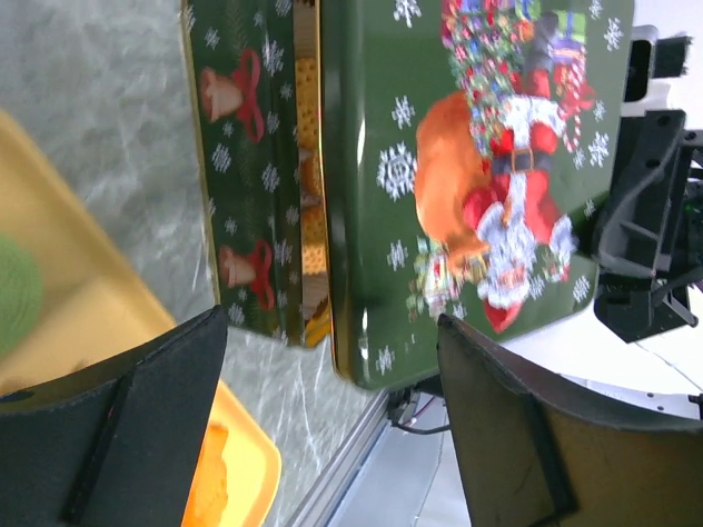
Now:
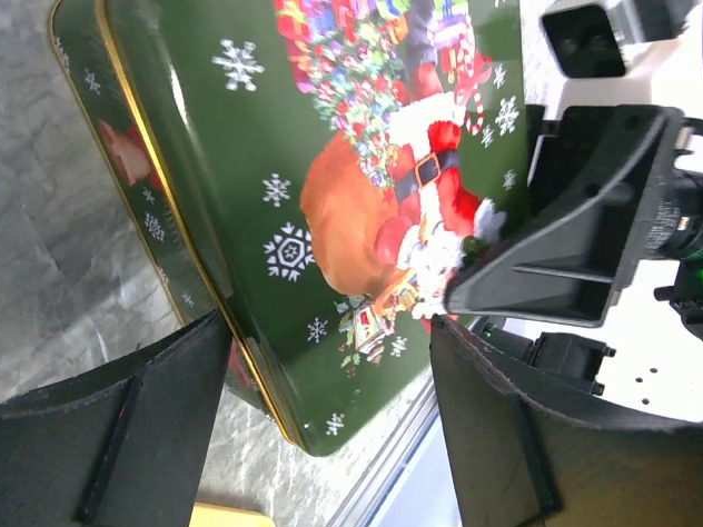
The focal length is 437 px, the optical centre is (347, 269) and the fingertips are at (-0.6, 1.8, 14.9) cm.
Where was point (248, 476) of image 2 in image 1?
[263, 412]
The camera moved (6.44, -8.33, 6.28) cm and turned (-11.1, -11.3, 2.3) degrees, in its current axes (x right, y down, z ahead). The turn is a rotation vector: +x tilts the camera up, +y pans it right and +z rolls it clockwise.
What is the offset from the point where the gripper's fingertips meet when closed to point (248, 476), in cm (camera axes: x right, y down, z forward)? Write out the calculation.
Same point in image 1: (263, 412)
Lens distortion: small
With the camera's turn undone = (263, 412) rotated by (11.1, 11.3, -2.3) degrees = (356, 322)
Disparity in y = 322 - 476 = -154 px
Pixels from centre = 322 - 269 = 53 px
Depth = (focal length * move down - pixels from centre * move ahead) / disparity = (437 * (-8.33) - 53 * 6.28) / (-154) = (-3640.21 - 332.84) / (-154) = -3973.05 / (-154) = 25.8 cm
Right of the camera = (x - centre x) * depth / focal length = (248 - 347) * 25.8 / 437 = -5.8 cm
Down from the camera = (y - centre y) * depth / focal length = (476 - 269) * 25.8 / 437 = 12.2 cm
Offset = (right, down, depth) - fingertips = (-5.8, 12.2, 25.8) - (-0.6, 1.8, 14.9) = (-5.2, 10.4, 10.9) cm
Between the fingers? no
